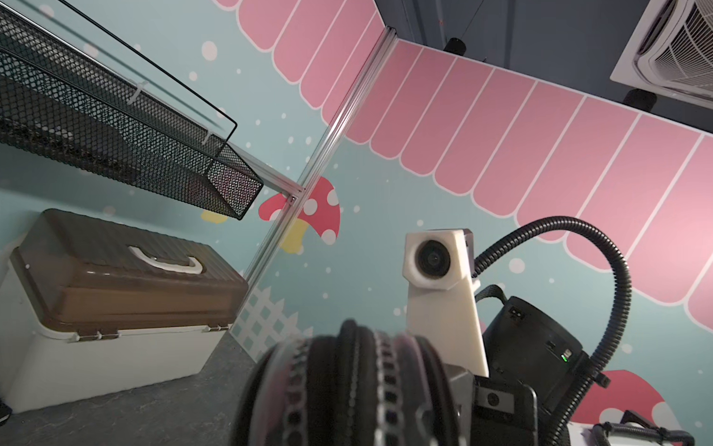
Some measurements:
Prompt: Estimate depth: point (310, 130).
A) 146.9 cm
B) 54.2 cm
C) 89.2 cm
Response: C) 89.2 cm

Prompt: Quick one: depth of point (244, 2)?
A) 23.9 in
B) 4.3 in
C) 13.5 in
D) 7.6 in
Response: A) 23.9 in

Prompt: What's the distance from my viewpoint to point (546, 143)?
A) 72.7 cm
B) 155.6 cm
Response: A) 72.7 cm

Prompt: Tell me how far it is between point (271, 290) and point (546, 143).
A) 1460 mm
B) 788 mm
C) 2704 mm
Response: B) 788 mm

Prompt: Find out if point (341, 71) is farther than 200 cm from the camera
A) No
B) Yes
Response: A) No

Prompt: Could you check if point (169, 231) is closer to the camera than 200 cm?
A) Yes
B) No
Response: A) Yes

